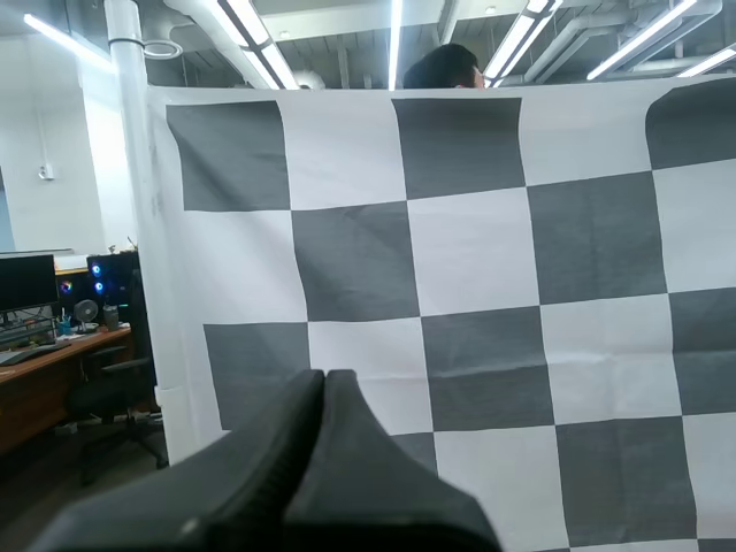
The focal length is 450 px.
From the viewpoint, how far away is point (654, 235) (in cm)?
56.1

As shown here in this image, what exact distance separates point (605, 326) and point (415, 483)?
59.0 centimetres

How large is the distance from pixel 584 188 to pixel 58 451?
3795 millimetres

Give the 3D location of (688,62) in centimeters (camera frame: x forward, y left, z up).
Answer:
(388.9, -274.1, 186.8)

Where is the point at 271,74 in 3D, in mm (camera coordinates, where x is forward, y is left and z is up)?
(3696, 865, 1670)

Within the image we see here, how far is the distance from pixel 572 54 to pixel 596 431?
436.7 cm

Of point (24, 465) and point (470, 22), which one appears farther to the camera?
point (470, 22)

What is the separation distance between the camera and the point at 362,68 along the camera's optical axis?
4.536 m

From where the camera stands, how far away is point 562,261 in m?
0.579

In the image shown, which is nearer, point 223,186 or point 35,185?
point 223,186

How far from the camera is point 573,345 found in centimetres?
58.0

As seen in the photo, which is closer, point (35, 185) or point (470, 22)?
point (35, 185)

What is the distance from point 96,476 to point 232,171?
2.837m

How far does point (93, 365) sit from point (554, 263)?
3.487 meters

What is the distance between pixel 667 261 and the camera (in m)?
0.558

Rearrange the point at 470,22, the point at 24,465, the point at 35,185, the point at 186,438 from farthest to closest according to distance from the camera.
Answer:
the point at 470,22
the point at 35,185
the point at 24,465
the point at 186,438

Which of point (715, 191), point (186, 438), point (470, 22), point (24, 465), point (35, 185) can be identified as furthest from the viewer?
point (470, 22)

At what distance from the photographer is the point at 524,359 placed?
0.584 m

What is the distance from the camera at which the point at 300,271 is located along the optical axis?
60.6cm

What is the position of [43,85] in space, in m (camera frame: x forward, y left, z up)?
(3.585, 2.695, 1.535)

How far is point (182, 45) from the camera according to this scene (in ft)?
11.577

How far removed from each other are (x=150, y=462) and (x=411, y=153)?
290.8cm

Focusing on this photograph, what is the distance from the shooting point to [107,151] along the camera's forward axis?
3.770 metres
